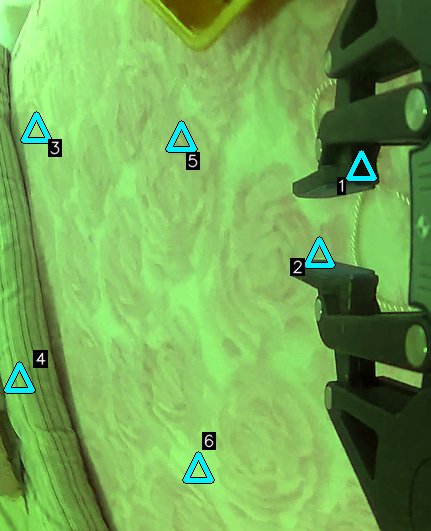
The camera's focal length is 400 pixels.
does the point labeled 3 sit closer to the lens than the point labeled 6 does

No

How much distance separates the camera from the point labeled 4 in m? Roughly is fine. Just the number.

0.52

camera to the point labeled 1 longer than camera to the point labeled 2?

No

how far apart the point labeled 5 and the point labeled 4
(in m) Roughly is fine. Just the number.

0.41

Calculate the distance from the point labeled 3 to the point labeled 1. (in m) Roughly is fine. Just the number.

0.67

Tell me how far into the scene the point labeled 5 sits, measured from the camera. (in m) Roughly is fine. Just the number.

0.35

